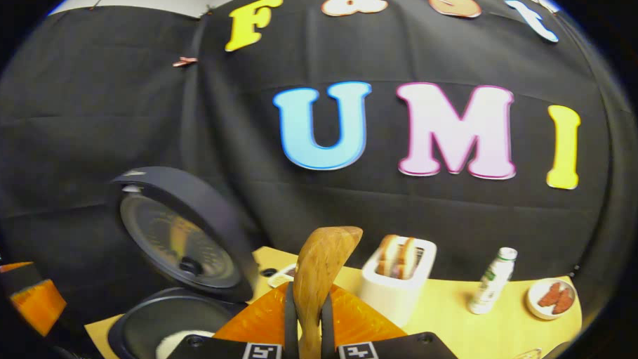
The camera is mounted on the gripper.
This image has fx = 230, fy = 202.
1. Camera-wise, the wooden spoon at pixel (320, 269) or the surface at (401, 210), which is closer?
The wooden spoon at pixel (320, 269)
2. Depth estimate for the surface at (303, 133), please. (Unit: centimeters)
Around 71.4 cm
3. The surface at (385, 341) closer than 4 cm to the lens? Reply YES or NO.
NO
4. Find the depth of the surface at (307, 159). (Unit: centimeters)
Around 73.0 cm
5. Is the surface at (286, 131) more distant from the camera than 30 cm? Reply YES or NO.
YES
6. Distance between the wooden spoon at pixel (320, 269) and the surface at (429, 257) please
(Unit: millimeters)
Around 433 mm
